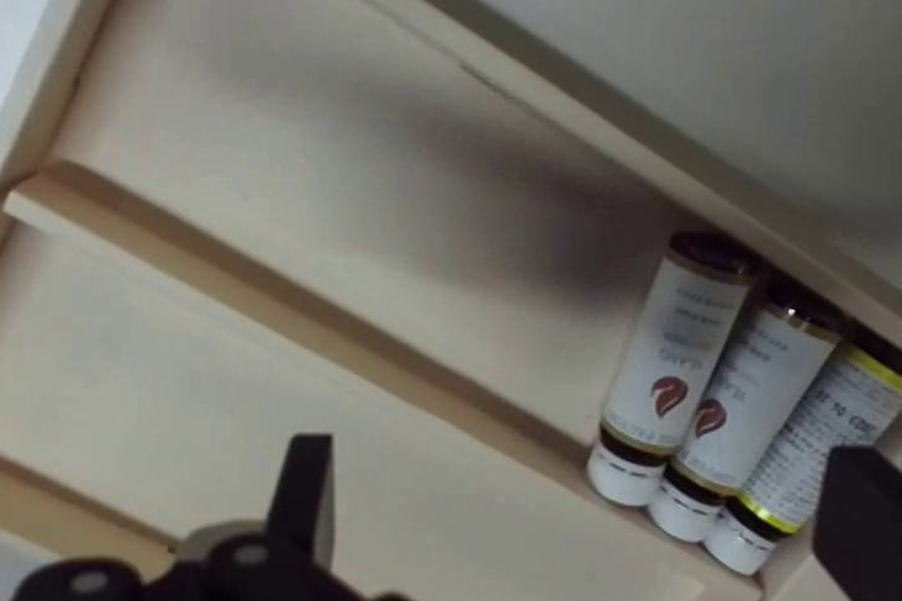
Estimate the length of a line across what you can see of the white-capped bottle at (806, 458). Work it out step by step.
Physical span ≈ 7.9 cm
Edges: (722, 561), (896, 349)
Apparent span = √((896 − 722)² + (561 − 349)²) = 274 px
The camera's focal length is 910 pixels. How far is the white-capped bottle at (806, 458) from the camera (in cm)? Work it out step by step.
Distance from the camera = focal length × physical span / apparent span = 910 × 7.9 / 274 = 26.2 cm
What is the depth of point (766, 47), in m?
0.227
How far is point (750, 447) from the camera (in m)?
0.257
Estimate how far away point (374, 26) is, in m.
0.220
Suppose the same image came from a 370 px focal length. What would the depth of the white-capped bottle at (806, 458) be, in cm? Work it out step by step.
Distance from the camera = focal length × physical span / apparent span = 370 × 7.9 / 274 = 10.7 cm
